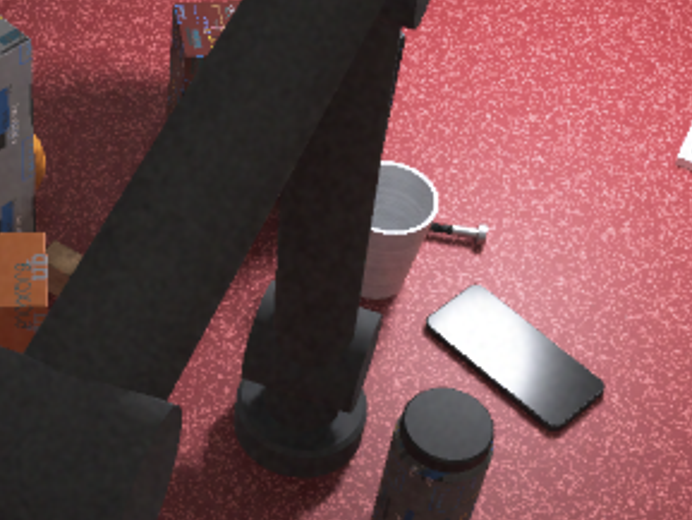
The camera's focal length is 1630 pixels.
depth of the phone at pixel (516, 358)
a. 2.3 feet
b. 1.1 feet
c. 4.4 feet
c. 4.4 feet
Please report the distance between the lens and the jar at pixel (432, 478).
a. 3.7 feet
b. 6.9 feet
a. 3.7 feet
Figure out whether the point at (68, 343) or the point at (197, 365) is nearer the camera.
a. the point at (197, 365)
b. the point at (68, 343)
b. the point at (68, 343)
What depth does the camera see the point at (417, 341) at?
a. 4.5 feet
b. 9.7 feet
a. 4.5 feet
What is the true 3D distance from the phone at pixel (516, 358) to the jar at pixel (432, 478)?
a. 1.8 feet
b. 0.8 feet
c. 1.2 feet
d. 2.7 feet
b. 0.8 feet
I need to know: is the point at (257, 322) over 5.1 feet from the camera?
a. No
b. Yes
a. No
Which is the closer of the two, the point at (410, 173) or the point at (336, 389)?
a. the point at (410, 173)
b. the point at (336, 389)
b. the point at (336, 389)
